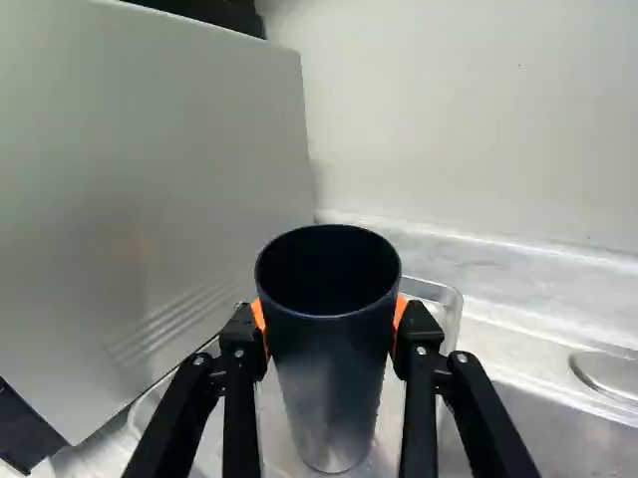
Does the camera see the spot at pixel (126, 388) from a shorter distance than the spot at pixel (400, 79)? Write 1 for yes and 0 for no.
=> 1
What distance separates the spot at pixel (515, 273) from the camera (mm)? Leave out the unit.
=> 312
what depth is the spot at pixel (552, 215) at
Use mm. Leave out the unit.
=> 290
Work out how much farther the spot at pixel (436, 169) lies from the camera than the spot at pixel (212, 464) does. Use mm. Leave out the unit.
=> 149
Can you tell how far the spot at pixel (132, 45) is from the camera (mm)? Leave out the unit.
=> 160
Let me check the distance from the spot at pixel (552, 215) to the spot at pixel (436, 169). Use mm. Leave out the unit.
=> 151
